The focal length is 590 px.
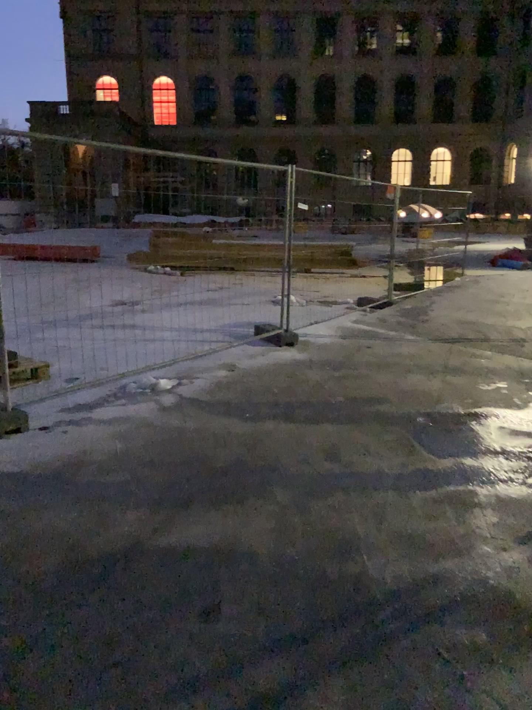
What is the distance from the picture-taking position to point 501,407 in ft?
15.2

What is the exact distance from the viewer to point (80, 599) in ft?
7.53

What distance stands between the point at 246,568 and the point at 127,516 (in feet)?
2.41

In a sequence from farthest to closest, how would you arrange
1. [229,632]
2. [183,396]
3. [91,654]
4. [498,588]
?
[183,396], [498,588], [229,632], [91,654]

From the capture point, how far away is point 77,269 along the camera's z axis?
14.1 ft

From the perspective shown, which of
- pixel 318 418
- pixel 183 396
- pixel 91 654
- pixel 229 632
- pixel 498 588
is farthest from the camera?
pixel 183 396

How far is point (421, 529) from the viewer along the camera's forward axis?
9.52 ft

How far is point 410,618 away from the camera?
7.40 feet

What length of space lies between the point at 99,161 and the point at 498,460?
11.3 ft

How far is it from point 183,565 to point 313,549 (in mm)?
595

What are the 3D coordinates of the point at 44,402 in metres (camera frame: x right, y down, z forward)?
(-1.63, 0.41, 4.35)

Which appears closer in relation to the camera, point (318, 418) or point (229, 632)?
point (229, 632)

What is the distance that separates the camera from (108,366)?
4.77m

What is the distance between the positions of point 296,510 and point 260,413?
1.49m

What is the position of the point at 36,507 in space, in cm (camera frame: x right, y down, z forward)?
(-117, 82, 300)

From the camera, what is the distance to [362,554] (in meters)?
2.67

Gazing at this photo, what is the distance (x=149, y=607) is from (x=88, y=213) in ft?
9.71

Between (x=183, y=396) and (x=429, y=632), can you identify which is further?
(x=183, y=396)

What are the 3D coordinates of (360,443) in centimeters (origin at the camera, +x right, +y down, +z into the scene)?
(64, 65, 397)

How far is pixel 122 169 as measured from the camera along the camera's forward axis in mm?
4488

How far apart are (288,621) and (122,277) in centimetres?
317

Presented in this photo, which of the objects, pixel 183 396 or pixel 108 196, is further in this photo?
pixel 183 396

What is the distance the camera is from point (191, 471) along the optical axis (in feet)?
11.4
